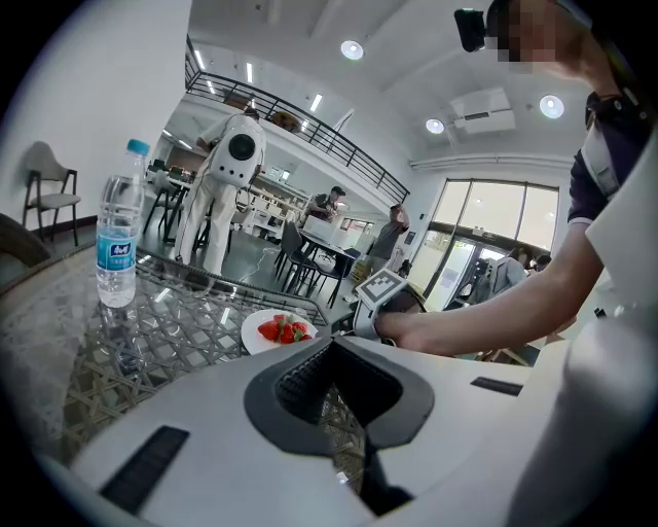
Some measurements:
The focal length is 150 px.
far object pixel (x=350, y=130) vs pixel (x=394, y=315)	Pixel (x=350, y=130).
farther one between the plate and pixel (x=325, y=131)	Pixel (x=325, y=131).
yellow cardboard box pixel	Not in the image.
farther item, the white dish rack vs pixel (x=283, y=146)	Not in this picture.
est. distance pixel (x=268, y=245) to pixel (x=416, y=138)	5.6 metres.
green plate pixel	Not in this picture.
